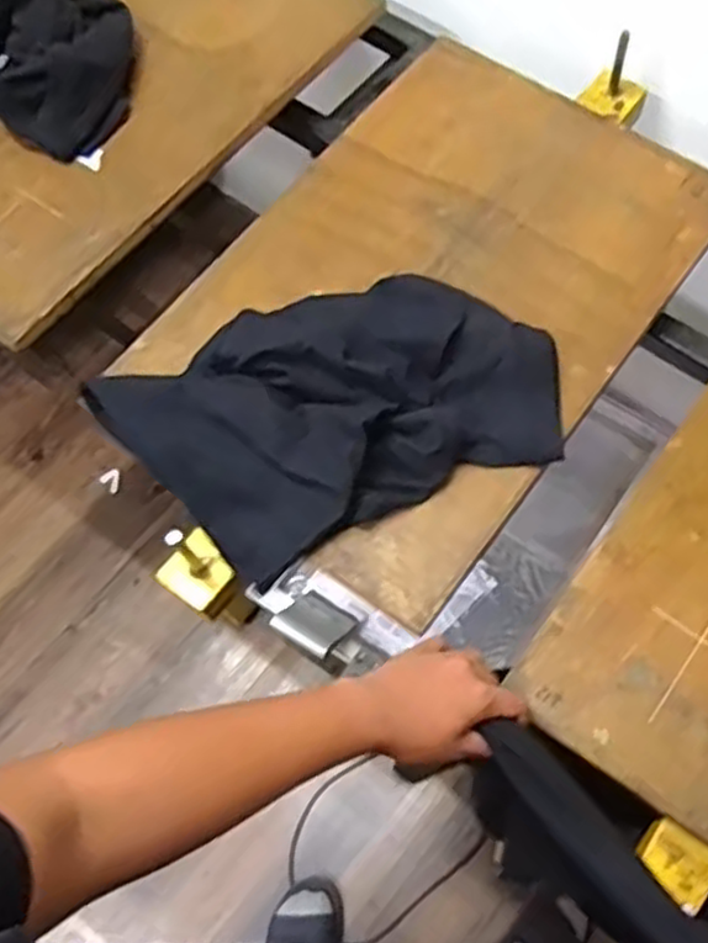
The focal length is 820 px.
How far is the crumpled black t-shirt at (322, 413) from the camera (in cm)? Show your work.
Edges: (166, 490), (541, 329)
Real span: about 37.3 cm
Span in pixels = sqrt((541 - 166)^2 + (490 - 329)^2) = 408 px
Distance from the camera = focal length * real span / span in pixels = 820 * 37.3 / 408 = 75.0 cm
